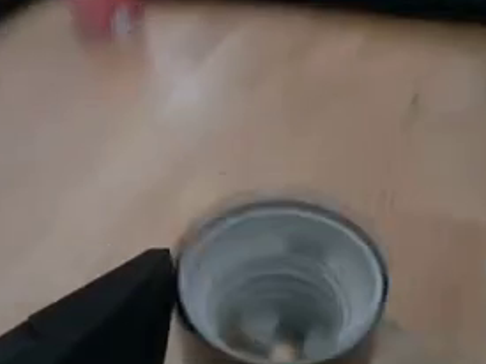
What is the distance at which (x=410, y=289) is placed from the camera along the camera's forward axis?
0.643 ft

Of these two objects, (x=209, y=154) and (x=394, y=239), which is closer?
(x=394, y=239)

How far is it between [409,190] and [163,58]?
17.7cm

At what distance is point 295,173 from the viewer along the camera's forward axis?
0.823ft

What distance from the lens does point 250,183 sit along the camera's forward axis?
249 mm

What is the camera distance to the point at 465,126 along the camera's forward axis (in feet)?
0.89

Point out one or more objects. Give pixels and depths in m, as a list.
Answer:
- socket (281, 313): 0.113 m

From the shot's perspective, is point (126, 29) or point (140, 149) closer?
point (140, 149)

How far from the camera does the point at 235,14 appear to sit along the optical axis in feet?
1.28

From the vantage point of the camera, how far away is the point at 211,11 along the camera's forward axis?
398 mm

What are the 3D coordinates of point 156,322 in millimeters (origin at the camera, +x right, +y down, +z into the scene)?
(-14, 23, 96)

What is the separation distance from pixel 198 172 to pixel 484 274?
12.7 cm

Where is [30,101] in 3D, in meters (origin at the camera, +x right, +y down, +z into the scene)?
(-0.114, -0.044, 0.318)

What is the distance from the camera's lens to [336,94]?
0.990ft

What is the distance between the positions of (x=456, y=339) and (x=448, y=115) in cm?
13.5

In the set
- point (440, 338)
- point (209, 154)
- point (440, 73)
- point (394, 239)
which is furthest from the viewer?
point (440, 73)

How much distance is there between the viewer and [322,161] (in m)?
0.26

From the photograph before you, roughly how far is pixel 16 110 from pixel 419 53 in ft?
0.75
